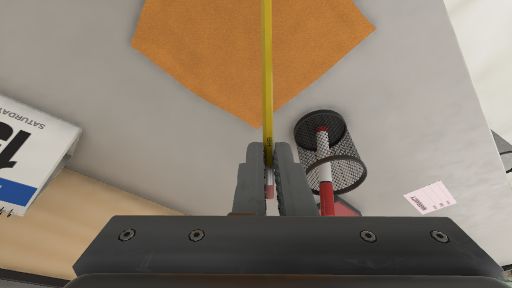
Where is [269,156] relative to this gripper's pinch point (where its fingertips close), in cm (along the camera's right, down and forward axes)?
(0.0, 0.1, -0.3)

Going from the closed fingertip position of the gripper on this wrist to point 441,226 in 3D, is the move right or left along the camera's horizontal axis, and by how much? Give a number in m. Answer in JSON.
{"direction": "right", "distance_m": 0.048}

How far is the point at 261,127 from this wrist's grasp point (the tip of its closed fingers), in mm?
205

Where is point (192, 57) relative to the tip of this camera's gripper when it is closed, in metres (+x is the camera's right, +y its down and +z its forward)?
(-0.085, -0.112, 0.115)

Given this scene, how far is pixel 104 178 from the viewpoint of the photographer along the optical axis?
0.451m

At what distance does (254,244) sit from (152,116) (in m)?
0.328

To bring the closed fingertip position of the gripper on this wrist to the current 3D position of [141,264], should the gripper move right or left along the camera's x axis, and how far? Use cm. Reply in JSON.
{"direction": "left", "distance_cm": 3.9}

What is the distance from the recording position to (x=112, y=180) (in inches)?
17.94

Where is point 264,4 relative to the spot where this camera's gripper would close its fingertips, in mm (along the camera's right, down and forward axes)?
(-3, -102, -6)

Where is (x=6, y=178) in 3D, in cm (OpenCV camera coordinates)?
(-31.2, 4.3, 28.9)

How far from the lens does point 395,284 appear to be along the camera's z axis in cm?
5.4

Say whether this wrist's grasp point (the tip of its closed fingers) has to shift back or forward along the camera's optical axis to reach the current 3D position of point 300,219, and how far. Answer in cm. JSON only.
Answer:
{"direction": "back", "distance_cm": 8.9}

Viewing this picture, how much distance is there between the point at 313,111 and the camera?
0.343m

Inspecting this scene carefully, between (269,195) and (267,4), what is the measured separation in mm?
131

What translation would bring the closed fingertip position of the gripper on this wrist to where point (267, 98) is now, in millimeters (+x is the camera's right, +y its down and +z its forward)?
(-1, -39, -4)

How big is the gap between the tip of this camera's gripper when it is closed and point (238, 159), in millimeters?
259

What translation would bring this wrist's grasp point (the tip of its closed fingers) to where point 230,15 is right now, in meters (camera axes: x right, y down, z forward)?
(-0.036, -0.145, 0.084)

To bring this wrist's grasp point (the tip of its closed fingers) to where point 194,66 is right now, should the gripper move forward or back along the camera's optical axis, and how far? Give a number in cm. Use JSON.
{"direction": "forward", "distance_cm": 12.4}

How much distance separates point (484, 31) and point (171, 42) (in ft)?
5.042

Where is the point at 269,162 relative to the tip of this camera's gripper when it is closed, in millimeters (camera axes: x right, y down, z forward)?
(0, 5, -3)
